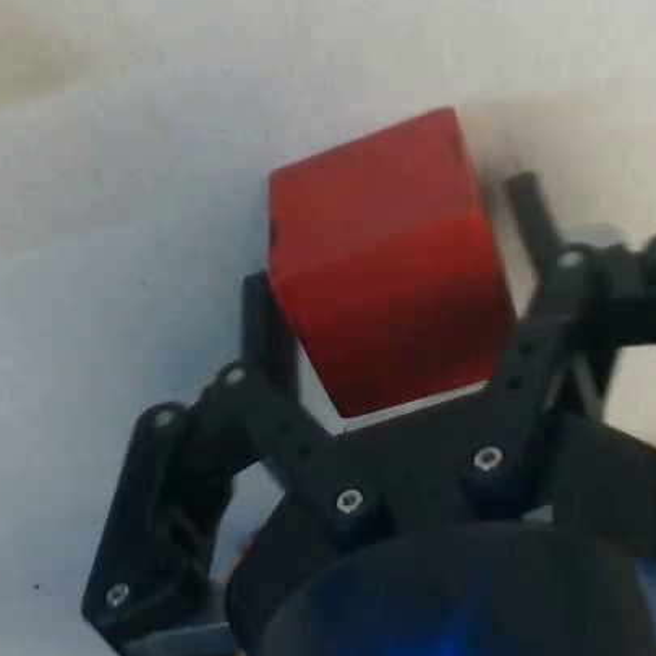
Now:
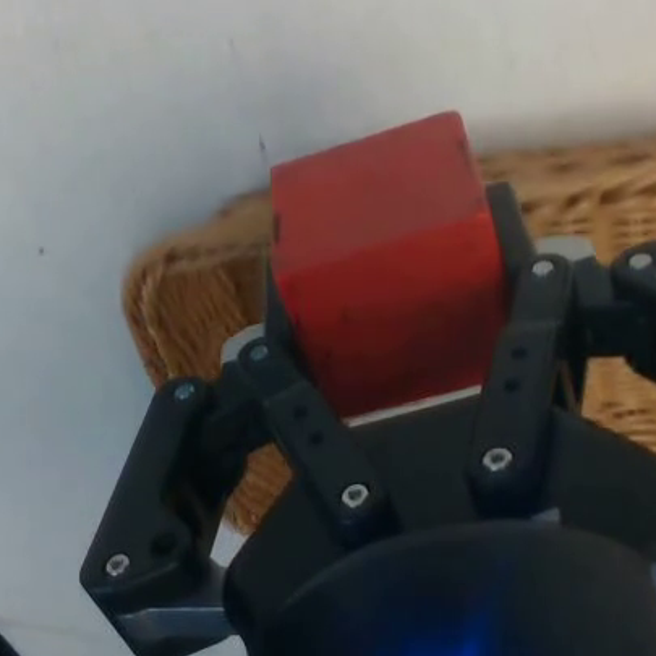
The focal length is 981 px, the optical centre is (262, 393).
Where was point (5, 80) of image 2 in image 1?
out of view
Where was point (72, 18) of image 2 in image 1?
[65, 389]
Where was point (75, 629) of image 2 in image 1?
out of view
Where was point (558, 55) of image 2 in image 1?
[627, 400]
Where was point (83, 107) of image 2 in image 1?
[81, 465]
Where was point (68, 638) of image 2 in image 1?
out of view
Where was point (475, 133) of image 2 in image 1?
hidden
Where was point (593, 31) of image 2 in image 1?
out of view
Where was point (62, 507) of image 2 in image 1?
out of view
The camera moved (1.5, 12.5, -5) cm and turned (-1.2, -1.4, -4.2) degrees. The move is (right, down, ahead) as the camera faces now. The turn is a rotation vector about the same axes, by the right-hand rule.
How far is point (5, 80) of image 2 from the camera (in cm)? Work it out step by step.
Same point in image 1: out of view, so can't triangulate
Estimated depth ≈ 38.3 cm
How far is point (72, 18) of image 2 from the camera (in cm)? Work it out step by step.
Same point in image 1: (65, 389)
Lens distortion: small
Corrected for the turn = (65, 389) rotated by (1.2, 1.4, 4.2) degrees = (91, 355)
Parallax in y = 355 − 18 = 337 px
Pixels from centre = 355 − 393 = -38 px
Depth = (focal length × move down − pixels from centre × move ahead) ÷ parallax = (981 × 12.5 − (-38) × (-5)) ÷ 337 = (12262.5 − 190) ÷ 337 = 12072.5 ÷ 337 = 35.8 cm
